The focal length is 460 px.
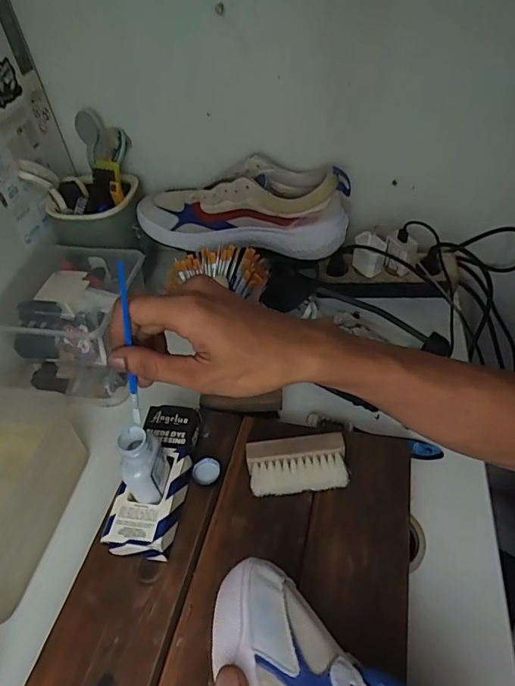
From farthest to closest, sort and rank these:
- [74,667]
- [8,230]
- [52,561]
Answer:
[8,230], [52,561], [74,667]

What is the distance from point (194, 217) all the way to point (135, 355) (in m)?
0.372

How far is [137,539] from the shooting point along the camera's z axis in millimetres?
394

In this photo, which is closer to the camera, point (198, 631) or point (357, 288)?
point (198, 631)

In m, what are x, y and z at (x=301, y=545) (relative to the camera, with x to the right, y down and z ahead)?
(0.040, 0.181, 0.411)

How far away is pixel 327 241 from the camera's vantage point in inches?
24.47

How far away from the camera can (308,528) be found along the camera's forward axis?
1.387 feet

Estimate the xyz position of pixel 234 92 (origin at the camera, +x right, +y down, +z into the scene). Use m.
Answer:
(-0.035, -0.379, 0.695)

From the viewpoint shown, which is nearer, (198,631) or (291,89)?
(198,631)

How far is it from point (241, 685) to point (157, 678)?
15.5 cm

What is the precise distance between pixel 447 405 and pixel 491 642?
0.238 meters

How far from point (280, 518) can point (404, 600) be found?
0.122 meters

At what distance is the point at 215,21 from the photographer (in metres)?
0.575

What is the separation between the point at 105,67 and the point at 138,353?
2.190ft

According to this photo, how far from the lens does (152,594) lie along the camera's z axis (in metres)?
0.394

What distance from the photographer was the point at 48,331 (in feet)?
1.764

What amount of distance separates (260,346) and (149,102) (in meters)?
0.673

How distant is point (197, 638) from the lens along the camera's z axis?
1.207ft

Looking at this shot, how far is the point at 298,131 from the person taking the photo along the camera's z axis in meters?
0.751

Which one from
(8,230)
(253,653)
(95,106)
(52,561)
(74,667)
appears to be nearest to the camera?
(253,653)

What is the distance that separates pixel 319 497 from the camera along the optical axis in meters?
0.441

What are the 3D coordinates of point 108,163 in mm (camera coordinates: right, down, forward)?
(-215, -259, 664)

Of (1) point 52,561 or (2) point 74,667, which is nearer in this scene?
(2) point 74,667
